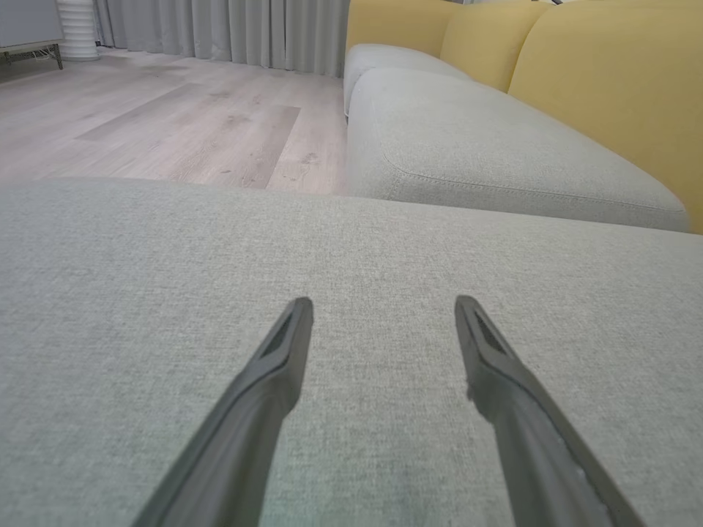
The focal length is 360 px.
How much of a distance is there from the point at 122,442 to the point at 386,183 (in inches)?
18.19

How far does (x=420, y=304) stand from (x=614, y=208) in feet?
1.65

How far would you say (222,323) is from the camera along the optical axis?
0.17m

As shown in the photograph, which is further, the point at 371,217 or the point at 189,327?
the point at 371,217

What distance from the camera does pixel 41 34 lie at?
2018mm

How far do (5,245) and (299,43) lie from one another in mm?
3441

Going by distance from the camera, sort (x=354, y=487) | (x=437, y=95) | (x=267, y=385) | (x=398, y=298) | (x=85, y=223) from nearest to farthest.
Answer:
(x=267, y=385)
(x=354, y=487)
(x=398, y=298)
(x=85, y=223)
(x=437, y=95)

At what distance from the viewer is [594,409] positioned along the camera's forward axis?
5.44 inches

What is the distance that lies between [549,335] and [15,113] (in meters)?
2.05

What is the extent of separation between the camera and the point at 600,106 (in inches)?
33.81

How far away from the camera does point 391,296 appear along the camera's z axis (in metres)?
0.19

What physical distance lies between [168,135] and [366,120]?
1.04 metres

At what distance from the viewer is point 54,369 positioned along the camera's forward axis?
0.463 feet

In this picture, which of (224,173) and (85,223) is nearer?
(85,223)

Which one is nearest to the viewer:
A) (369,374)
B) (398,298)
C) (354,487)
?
(354,487)

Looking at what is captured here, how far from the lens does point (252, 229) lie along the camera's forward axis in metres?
0.24

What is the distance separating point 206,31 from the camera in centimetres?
305.1

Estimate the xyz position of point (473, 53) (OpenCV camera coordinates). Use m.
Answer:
(0.601, -1.038, 1.746)

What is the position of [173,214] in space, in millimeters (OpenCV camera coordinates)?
(-123, -33, 258)

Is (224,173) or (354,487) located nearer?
(354,487)

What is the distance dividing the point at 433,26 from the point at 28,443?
279.6cm

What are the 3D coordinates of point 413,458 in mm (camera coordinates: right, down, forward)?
(21, 67, 119)

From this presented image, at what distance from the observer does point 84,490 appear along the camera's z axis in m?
0.11
